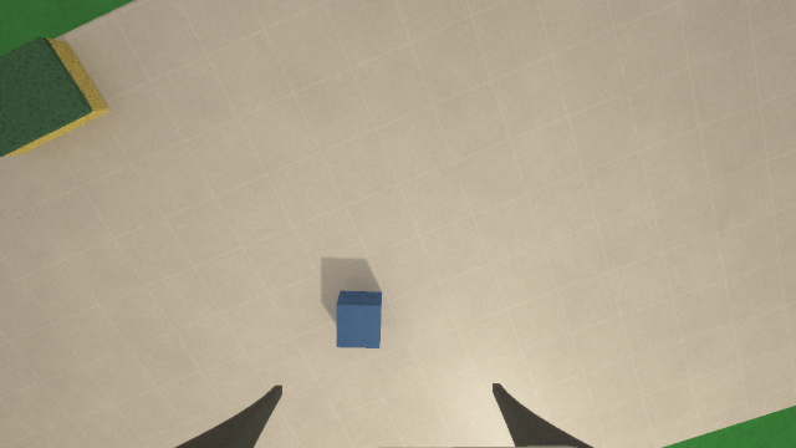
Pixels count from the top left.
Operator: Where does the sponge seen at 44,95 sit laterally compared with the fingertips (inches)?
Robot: left 11.1
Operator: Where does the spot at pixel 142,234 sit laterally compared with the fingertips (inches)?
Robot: left 9.6
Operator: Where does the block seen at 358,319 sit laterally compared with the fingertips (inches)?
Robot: left 1.4
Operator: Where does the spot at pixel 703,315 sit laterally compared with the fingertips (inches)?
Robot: right 12.8
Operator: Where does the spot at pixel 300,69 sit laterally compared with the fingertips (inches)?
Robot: left 3.2
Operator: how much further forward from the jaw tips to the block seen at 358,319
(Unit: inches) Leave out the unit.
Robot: 8.5
